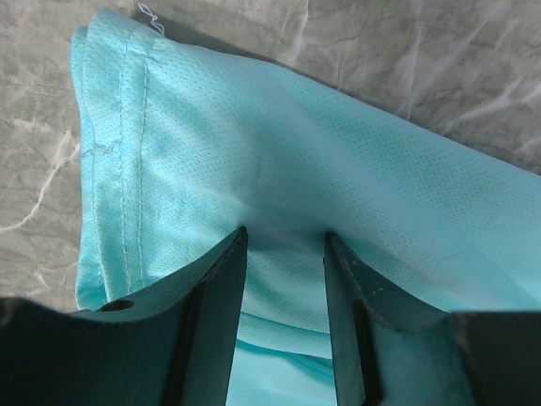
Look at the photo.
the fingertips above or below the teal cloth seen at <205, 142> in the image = below
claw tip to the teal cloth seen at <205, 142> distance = 5cm
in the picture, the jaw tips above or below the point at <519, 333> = above
